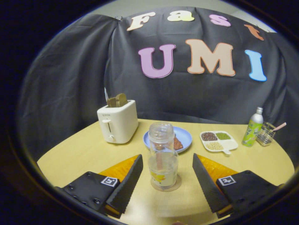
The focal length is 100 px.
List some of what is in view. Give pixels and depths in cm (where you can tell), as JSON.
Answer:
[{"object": "toaster", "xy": [117, 122], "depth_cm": 37.1}, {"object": "black cloth wall", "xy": [72, 81]}, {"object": "round tan coaster", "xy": [165, 187], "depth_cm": 17.0}, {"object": "blue plate", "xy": [183, 136], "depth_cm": 40.4}, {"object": "round wooden table", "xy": [74, 156]}, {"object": "clear plastic bottle", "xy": [162, 154]}]

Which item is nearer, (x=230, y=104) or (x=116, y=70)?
(x=230, y=104)

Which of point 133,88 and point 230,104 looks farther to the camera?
point 133,88

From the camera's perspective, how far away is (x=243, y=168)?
16.8 cm

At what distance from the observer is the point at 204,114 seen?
63.4cm

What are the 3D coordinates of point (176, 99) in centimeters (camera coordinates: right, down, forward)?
(17.9, -10.9, 68.4)

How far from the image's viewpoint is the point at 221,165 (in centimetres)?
8.1

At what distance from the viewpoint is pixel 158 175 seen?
0.142m

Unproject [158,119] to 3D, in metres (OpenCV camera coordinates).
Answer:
(0.069, 0.061, 0.804)

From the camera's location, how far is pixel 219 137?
1.152 ft

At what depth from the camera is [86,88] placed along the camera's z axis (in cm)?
72.6

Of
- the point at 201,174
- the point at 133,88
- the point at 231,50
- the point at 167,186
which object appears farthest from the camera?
the point at 133,88

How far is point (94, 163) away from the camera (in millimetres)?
290

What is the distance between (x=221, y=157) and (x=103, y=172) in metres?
0.356

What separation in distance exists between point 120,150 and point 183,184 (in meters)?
0.271

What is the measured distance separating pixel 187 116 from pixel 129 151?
1.668ft

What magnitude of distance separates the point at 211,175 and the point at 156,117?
73.5 cm

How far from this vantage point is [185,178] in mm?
211
